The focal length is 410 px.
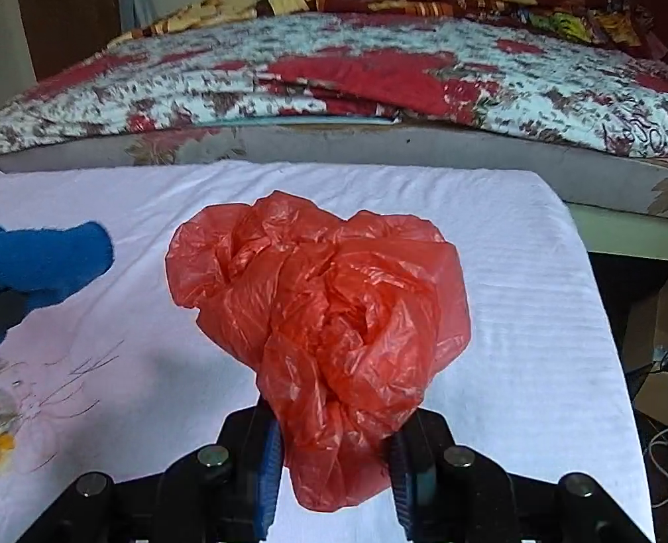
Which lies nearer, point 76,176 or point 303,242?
point 303,242

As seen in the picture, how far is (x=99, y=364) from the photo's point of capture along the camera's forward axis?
0.304m

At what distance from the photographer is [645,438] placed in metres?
0.599

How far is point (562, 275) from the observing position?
349 mm

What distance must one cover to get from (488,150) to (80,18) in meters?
2.318

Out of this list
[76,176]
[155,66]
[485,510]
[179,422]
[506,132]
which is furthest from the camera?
[155,66]

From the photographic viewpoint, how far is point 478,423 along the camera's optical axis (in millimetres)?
253

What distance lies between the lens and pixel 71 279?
6.49 inches

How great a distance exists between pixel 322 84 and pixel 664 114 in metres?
0.564

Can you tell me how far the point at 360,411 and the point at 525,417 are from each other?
22.1 cm

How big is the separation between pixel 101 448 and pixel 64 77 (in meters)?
1.006

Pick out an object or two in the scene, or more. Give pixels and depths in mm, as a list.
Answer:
- white sheet (527, 280): 346 mm
- crumpled red plastic bag (328, 307): 93 mm

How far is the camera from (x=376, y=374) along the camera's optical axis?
0.086m

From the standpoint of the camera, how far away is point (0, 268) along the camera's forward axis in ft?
0.443

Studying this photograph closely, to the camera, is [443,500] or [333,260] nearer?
[443,500]

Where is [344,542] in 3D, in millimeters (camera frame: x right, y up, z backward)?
(7, -160, -203)

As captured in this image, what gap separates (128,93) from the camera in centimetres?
57.1

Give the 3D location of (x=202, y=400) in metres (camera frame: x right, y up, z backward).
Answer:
(-0.098, -0.096, -0.281)
